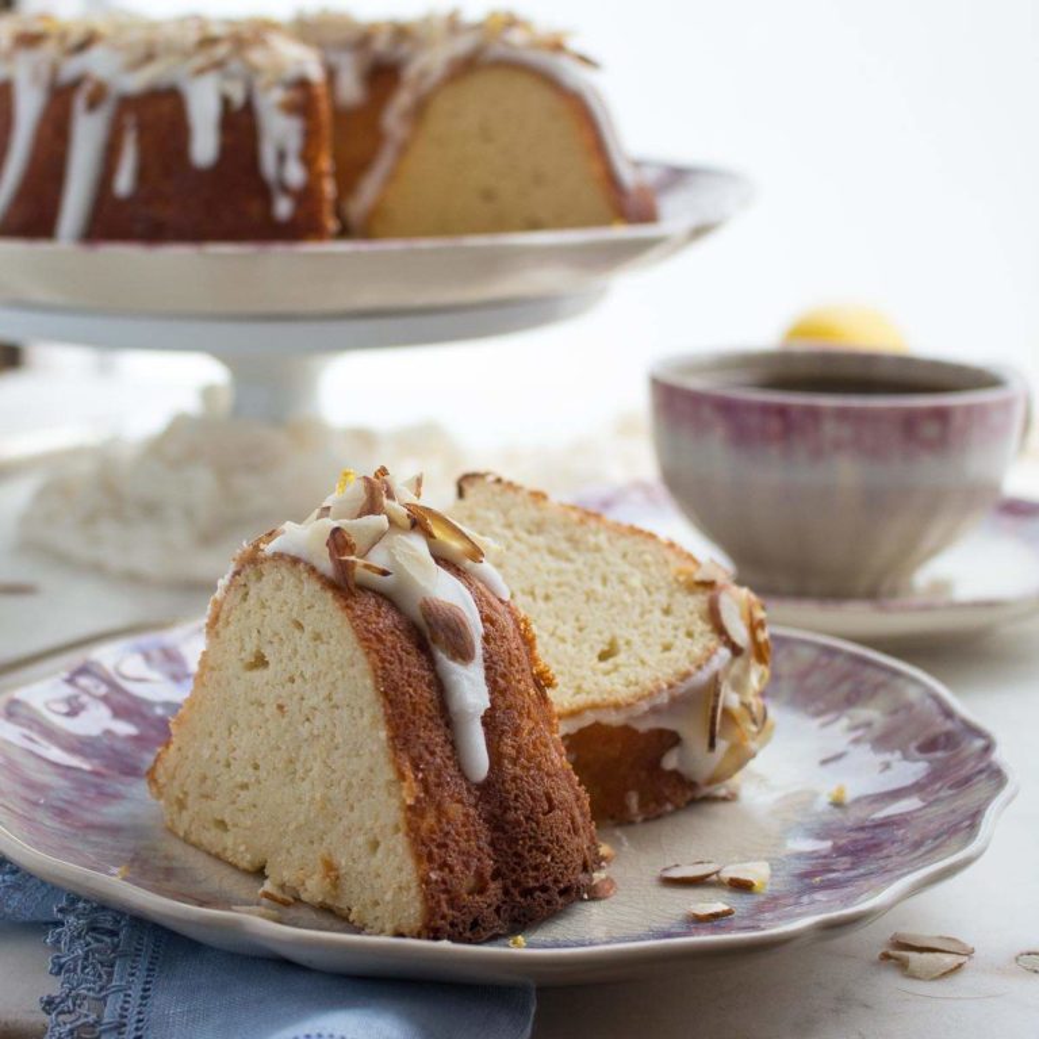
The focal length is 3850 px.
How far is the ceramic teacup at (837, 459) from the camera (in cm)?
112.2
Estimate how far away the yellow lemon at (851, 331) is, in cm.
138.3
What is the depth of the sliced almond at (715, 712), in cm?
97.9
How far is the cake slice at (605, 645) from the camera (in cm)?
98.9
